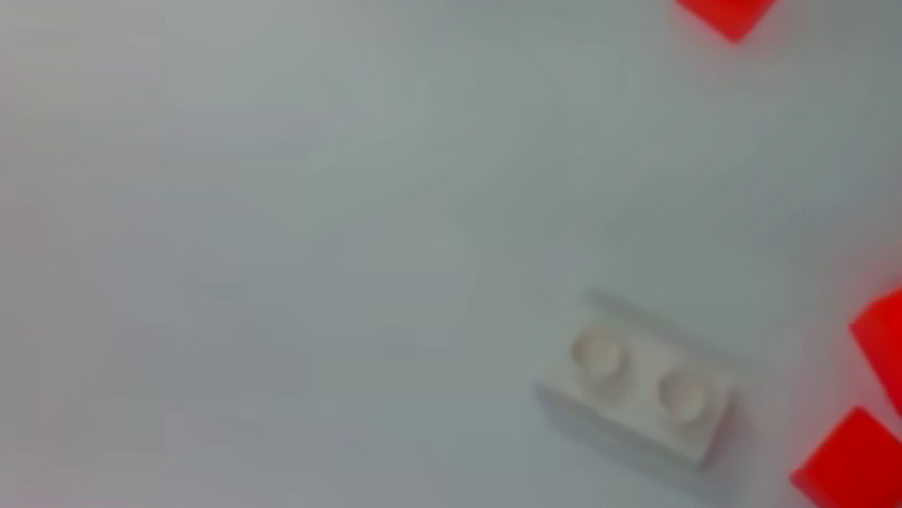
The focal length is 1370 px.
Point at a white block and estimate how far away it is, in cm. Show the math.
Position in the image: (622, 368)
Endpoints: (567, 343), (723, 417)
Size in pixels = √((723 − 567)² + (417 − 343)²) = 173 px
Actual size ≈ 2.9 cm
Distance from the camera = focal length × actual size / size in pixels = 1370 × 2.9 / 173 = 23.0 cm
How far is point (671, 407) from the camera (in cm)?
23.1
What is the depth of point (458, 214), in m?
0.246
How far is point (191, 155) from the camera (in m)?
0.247
